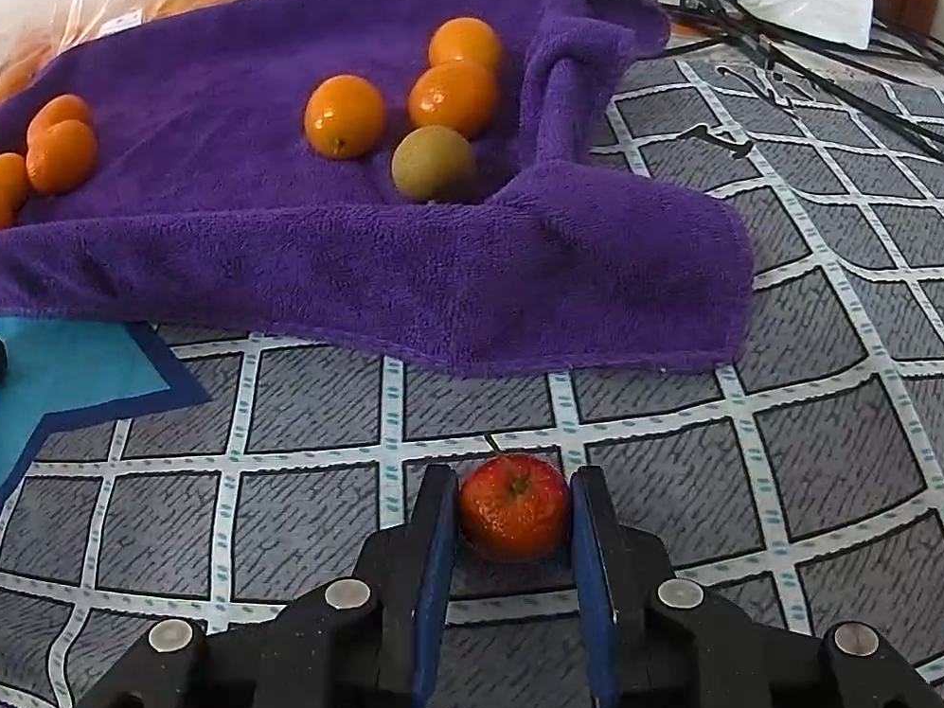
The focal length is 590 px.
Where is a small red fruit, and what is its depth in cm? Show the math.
Position in the image: (514, 500)
Edge pixels: (514, 454), (514, 560)
Apparent size = 560 - 454 = 106 px
Actual size: about 2.1 cm
Depth = focal length * actual size / apparent size = 590 * 2.1 / 106 = 11.7 cm
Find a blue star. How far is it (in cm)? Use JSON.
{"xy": [73, 376], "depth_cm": 15.4}
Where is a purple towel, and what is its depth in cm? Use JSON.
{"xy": [209, 218], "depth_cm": 14.0}
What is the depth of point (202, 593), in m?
0.11
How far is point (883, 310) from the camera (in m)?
0.15
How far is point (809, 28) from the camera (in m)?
0.29
